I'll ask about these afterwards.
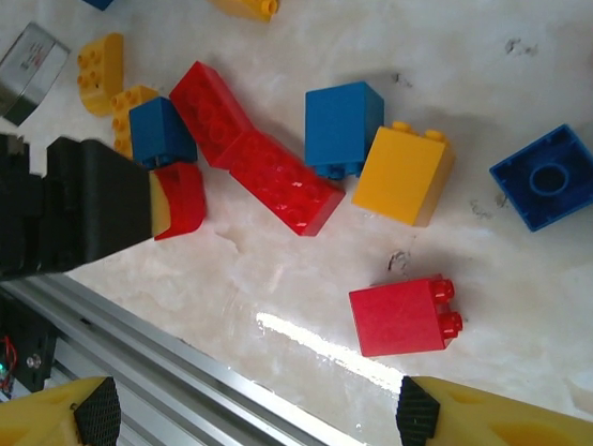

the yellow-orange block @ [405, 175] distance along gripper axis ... 113mm
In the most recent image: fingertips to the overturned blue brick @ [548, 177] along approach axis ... 95mm
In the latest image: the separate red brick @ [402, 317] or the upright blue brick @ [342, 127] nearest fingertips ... the separate red brick
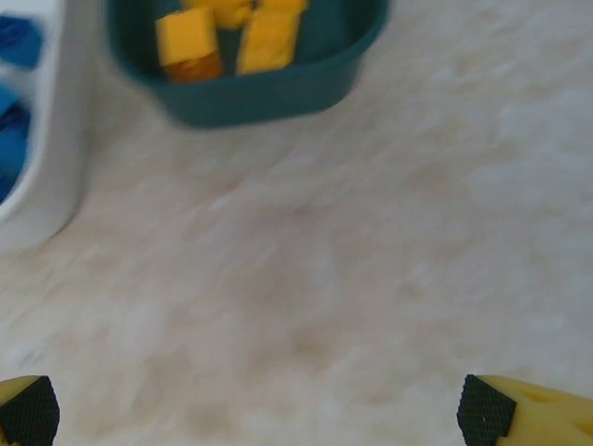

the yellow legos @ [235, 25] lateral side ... left
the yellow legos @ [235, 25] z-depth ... 304mm
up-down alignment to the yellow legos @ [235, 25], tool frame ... 79mm up
